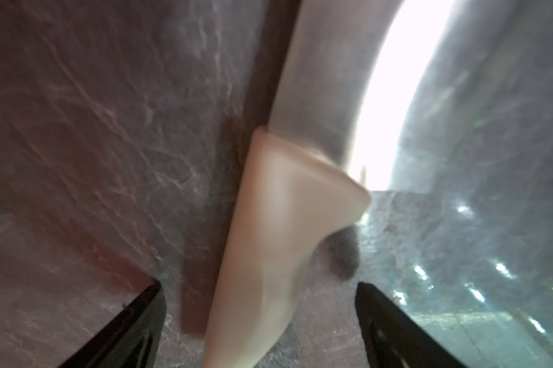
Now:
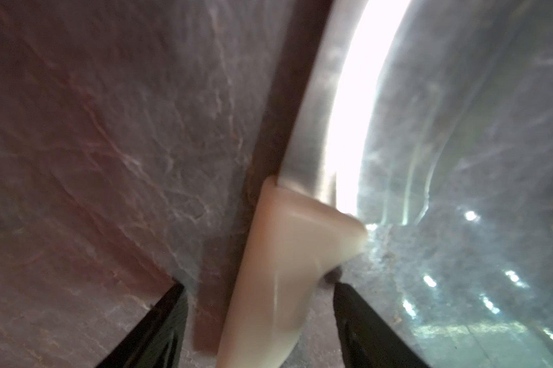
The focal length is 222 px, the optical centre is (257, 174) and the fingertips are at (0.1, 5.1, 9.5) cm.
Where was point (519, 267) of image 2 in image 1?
[524, 243]
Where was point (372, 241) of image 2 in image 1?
[374, 211]
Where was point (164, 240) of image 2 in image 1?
[147, 209]
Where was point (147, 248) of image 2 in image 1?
[128, 219]
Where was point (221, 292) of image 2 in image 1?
[211, 269]
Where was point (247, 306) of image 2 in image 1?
[236, 279]
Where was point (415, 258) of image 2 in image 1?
[417, 231]
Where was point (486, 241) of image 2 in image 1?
[491, 214]
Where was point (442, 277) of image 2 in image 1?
[444, 253]
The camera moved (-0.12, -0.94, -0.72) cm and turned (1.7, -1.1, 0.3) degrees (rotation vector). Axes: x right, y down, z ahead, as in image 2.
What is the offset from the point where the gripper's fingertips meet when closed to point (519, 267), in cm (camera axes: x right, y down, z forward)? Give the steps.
In image 1: (524, 243)
Lens distortion: small
Without the rotation = (524, 243) rotated by (-1.7, 1.1, -0.3) degrees = (538, 251)
Parallax in x = 538 - 519 = 19 px
Pixels from centre = 538 - 257 = 281 px
Depth = (focal length * move right - pixels from centre * move ahead) / parallax = (222 * (-0.12) - 281 * (-0.72)) / 19 = (-26.64 - (-202.32)) / 19 = 175.68 / 19 = 9.2 cm
Right of the camera ~ 11.0 cm
Down from the camera ~ 3.6 cm
From the fingertips = (right, down, depth) - fingertips = (11.0, 3.6, 9.2) - (0.1, 5.1, 9.5) = (10.9, -1.5, -0.3) cm
Between the fingers? no
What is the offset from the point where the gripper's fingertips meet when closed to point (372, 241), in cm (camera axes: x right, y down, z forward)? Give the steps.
In image 1: (374, 211)
Lens distortion: small
Without the rotation = (374, 211) rotated by (-1.7, 1.1, -0.3) degrees = (380, 218)
Parallax in y = 218 - 241 = -23 px
Pixels from centre = 218 - 174 = 44 px
Depth = (focal length * move down - pixels from centre * move ahead) / parallax = (222 * (-0.94) - 44 * (-0.72)) / (-23) = (-208.68 - (-31.68)) / (-23) = -177 / (-23) = 7.7 cm
Right of the camera = (x - centre x) * depth / focal length = (372 - 257) * 7.7 / 222 = 4.0 cm
Down from the camera = (y - centre y) * depth / focal length = (241 - 174) * 7.7 / 222 = 2.3 cm
From the fingertips = (right, down, depth) - fingertips = (4.0, 2.3, 7.7) - (0.1, 5.1, 9.5) = (3.9, -2.8, -1.8) cm
Between the fingers? no
